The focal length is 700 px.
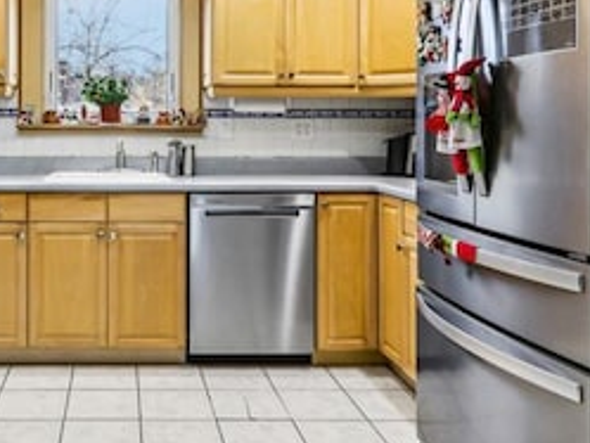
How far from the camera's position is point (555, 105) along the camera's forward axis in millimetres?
1906

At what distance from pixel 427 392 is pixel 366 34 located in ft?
6.62

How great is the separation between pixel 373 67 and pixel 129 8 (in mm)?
1469

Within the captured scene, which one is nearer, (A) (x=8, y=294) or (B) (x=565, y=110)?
(B) (x=565, y=110)

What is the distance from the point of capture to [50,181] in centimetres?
337

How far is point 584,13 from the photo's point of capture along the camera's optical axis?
180 cm

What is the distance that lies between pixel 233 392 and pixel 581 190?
6.33ft

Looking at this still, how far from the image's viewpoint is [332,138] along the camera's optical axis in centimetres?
428

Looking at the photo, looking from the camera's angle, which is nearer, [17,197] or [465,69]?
[465,69]

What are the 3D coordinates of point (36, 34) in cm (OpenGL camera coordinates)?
(-152, 111, -384)

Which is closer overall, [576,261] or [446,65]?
[576,261]

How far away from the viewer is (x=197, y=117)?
4.08m

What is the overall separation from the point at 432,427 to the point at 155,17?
106 inches

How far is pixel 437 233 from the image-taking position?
98.7 inches

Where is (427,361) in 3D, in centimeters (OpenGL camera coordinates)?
(43, -47, -268)

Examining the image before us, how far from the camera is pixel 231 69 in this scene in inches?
150

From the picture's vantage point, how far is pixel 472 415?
2.39 metres

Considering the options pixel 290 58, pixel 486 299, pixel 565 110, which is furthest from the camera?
pixel 290 58

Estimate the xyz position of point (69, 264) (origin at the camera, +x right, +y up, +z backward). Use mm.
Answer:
(-1118, -217, -3377)

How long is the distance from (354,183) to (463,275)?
4.42 feet

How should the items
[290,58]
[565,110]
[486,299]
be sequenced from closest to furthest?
1. [565,110]
2. [486,299]
3. [290,58]

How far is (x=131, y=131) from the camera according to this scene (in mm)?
4008

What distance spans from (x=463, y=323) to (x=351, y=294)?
133 cm
